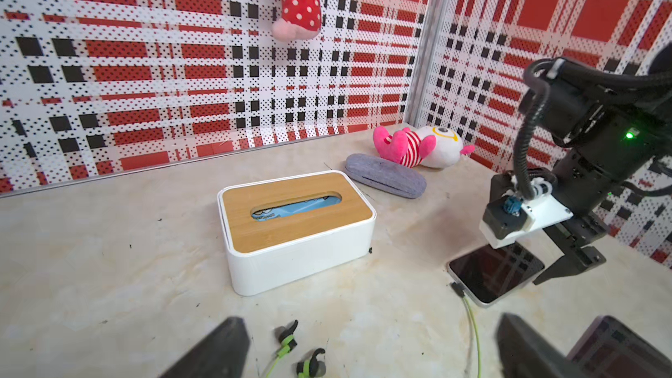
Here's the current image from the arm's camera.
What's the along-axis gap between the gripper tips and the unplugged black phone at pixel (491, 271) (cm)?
Still 23.4 cm.
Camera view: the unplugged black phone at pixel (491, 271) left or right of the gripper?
Right, judging by the image.
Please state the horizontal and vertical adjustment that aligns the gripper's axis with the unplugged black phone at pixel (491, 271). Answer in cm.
You'd move 17.3 cm right and 21.0 cm down.
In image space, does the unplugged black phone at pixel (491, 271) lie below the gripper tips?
No.
